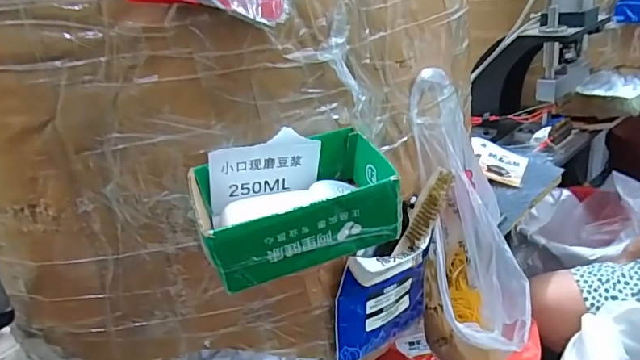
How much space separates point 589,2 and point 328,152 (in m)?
0.827

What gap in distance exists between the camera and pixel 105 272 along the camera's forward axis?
0.452 metres

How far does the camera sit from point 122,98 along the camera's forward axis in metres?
0.377

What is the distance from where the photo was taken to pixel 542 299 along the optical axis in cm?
87.4

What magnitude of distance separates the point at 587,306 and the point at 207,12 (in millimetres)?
834

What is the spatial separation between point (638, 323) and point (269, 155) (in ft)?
2.561

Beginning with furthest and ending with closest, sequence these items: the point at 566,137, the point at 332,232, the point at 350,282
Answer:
the point at 566,137
the point at 350,282
the point at 332,232

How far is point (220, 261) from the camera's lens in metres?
0.332

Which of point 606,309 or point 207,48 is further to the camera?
point 606,309

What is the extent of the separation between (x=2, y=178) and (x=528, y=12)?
999 millimetres

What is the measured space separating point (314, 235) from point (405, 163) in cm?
19.5

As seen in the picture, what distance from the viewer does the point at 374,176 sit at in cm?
39.6

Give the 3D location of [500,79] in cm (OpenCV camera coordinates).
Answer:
(41.4, -23.0, 106.6)

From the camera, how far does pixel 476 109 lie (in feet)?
3.648

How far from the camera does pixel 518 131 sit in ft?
3.839

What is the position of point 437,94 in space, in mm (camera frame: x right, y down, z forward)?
(132, -97, 526)

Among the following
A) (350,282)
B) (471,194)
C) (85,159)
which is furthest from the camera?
(471,194)

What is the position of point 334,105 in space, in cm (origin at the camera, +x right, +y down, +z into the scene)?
(1.3, -6.7, 42.2)

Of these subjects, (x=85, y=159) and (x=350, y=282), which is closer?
(x=85, y=159)

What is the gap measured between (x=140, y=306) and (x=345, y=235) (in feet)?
0.800

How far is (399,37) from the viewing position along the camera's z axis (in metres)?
0.457

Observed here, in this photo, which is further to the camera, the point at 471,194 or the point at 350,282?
the point at 471,194

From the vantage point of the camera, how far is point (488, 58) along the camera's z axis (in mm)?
1040
